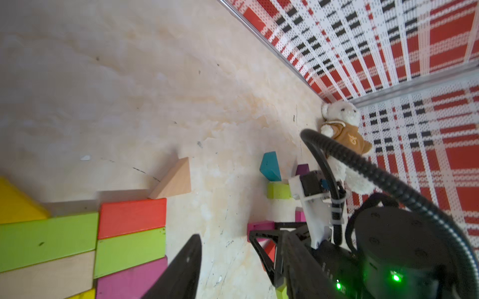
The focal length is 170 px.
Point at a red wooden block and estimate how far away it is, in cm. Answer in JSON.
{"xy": [125, 217], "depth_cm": 16.7}
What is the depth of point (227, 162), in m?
0.287
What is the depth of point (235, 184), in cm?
29.2
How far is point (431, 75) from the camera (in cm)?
59.3
